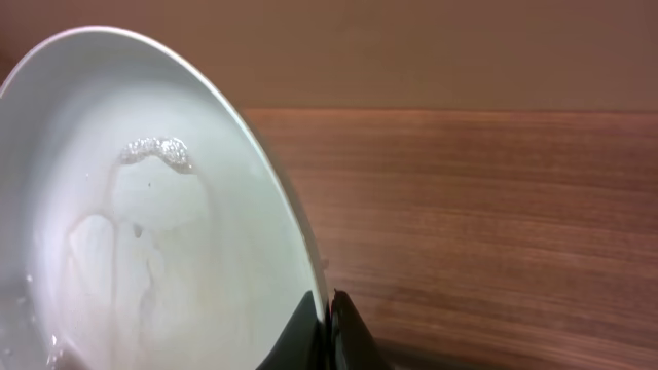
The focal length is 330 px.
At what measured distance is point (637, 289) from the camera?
251 mm

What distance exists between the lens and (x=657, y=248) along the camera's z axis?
10.38 inches

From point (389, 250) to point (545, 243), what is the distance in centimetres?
13.4

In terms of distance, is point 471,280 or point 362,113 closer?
point 471,280

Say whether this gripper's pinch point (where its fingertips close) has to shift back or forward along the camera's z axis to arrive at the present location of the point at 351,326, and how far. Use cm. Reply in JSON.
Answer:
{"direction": "back", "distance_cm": 2.4}

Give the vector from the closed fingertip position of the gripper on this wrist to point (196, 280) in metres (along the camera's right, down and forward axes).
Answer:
(-0.046, 0.000, 0.024)

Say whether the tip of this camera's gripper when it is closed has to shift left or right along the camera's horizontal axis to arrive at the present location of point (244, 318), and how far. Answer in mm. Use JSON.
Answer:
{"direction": "left", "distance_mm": 27}

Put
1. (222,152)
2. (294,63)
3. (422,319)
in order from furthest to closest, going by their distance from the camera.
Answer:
(294,63) > (422,319) > (222,152)

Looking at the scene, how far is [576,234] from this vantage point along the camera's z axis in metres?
0.283

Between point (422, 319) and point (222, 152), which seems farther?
point (422, 319)

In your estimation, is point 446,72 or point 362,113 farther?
point 362,113

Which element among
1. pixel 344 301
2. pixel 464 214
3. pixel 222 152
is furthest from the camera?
pixel 464 214

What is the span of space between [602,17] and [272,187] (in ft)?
1.111

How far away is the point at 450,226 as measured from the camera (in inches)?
12.37

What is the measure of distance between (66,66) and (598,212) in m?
0.381

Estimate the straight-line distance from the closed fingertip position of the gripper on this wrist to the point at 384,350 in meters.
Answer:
0.202

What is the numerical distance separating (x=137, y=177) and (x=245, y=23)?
1.025 ft

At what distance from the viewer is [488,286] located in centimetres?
27.7

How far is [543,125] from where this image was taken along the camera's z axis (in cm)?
35.3

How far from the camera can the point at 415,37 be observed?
13.37 inches

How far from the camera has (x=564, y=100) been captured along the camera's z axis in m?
0.350

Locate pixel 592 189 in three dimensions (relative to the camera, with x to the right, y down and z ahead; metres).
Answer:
(0.245, 0.005, 0.303)

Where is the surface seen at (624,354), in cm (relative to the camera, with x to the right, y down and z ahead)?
(20.8, 11.9, 23.1)

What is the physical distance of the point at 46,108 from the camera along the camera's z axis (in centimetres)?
13.5

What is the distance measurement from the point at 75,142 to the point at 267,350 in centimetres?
11.7

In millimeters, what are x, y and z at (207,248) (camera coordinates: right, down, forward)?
(-42, 23, 116)

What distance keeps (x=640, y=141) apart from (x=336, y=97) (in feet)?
1.046
